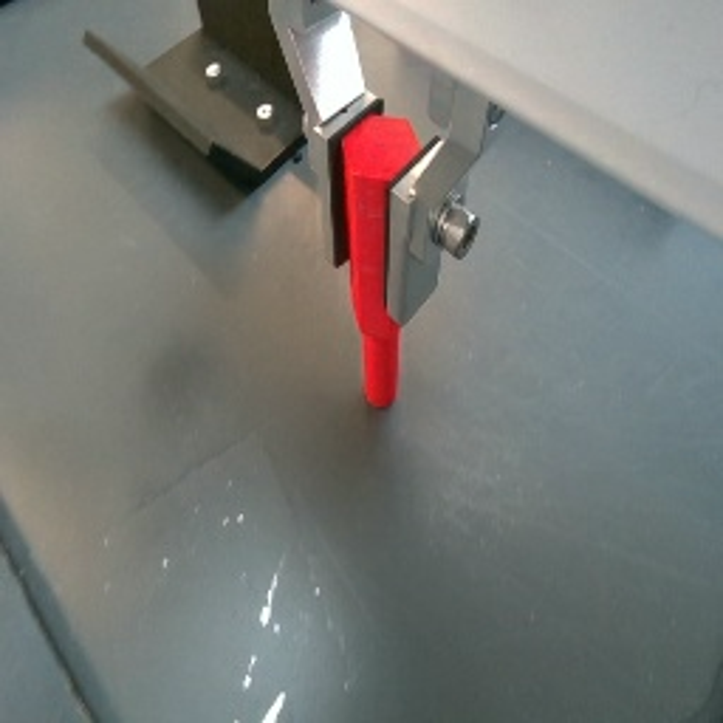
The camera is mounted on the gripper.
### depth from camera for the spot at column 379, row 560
0.173 meters

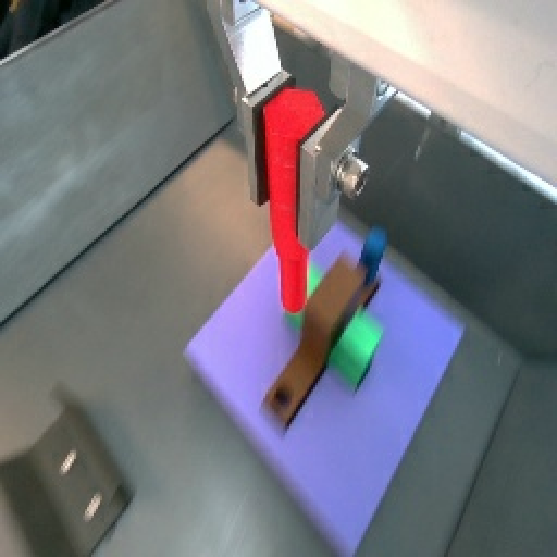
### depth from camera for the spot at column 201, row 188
0.561 meters

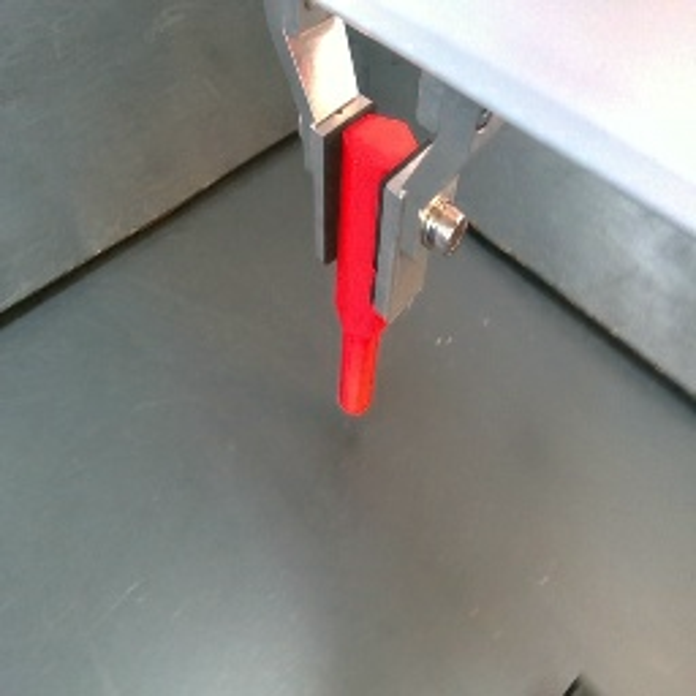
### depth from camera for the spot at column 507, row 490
0.196 meters

